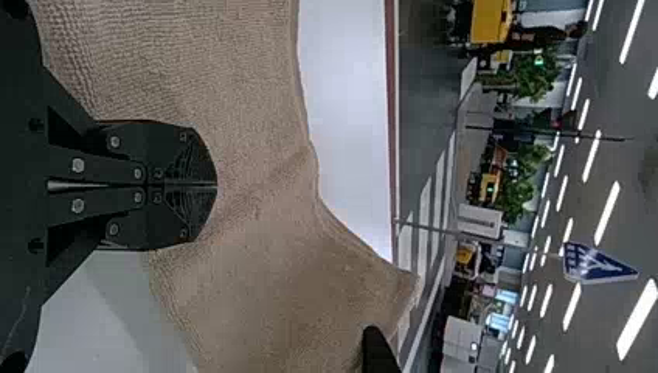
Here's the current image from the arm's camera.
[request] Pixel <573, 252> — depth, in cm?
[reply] It's about 289.7 centimetres away.
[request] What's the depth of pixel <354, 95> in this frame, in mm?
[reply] 413 millimetres from the camera.
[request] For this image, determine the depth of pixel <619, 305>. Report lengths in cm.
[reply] It's about 457.6 centimetres away.
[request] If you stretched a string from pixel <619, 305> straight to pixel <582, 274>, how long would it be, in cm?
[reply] About 287.7 centimetres apart.
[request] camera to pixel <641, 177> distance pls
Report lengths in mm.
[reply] 4737 millimetres, roughly.
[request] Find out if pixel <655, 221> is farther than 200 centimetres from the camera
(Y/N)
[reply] Y
